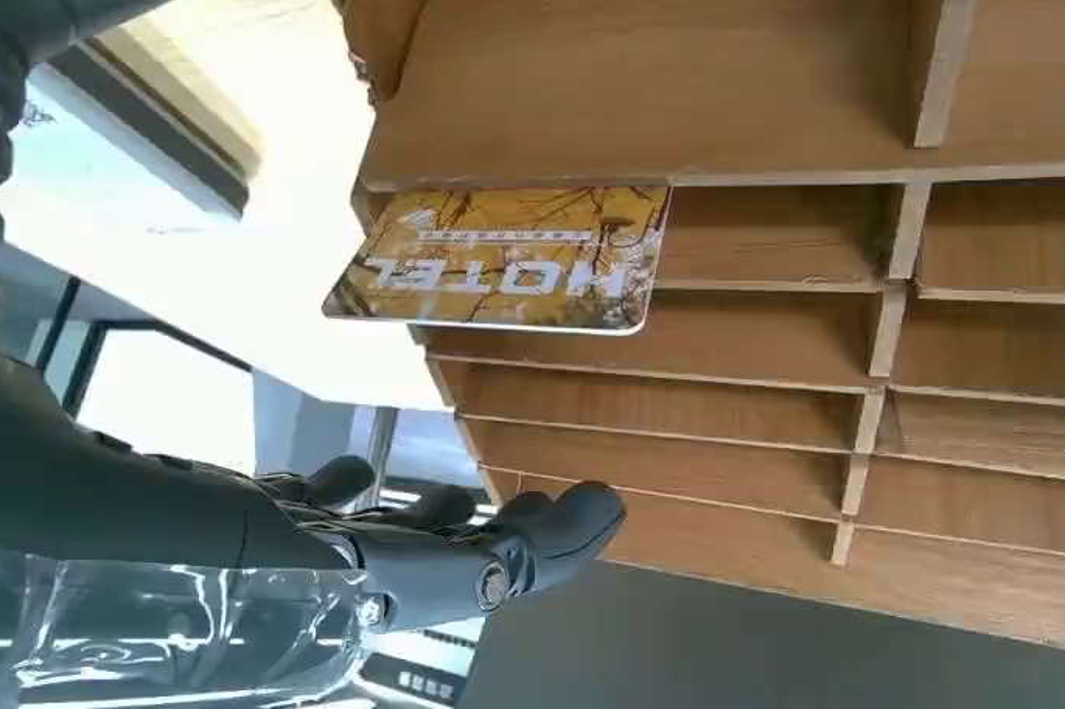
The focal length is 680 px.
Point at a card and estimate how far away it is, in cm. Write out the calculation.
Position in the image: (504, 260)
Endpoints: (360, 249), (657, 261)
Apparent size = √((657 - 360)² + (261 - 249)²) = 297 px
Physical size ≈ 5.3 cm
Distance = focal length × physical size / apparent size = 680 × 5.3 / 297 = 12.1 cm
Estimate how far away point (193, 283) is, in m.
0.473
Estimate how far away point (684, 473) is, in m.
0.185
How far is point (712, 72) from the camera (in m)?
0.120
